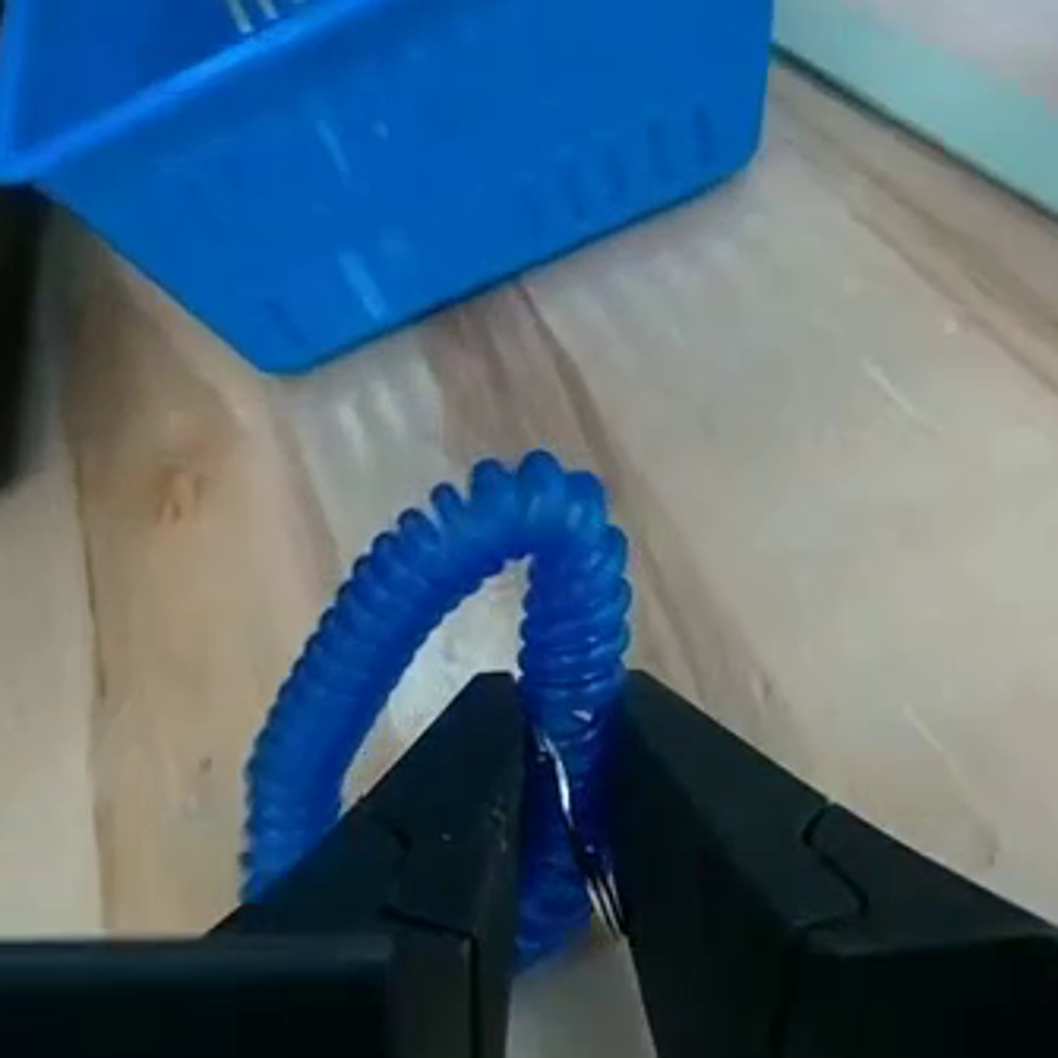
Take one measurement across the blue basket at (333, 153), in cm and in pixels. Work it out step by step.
Physical span ≈ 9.8 cm
Edge pixels: (39, 183), (712, 183)
Span in the image = 712 - 39 = 673 px
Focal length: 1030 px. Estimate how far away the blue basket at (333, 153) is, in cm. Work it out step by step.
Depth = focal length * physical span / span in the image = 1030 * 9.8 / 673 = 15.0 cm
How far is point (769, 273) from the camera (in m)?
0.153
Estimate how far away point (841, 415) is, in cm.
13.4
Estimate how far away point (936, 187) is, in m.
0.151
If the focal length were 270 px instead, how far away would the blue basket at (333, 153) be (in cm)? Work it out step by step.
Depth = focal length * physical span / span in the image = 270 * 9.8 / 673 = 3.9 cm
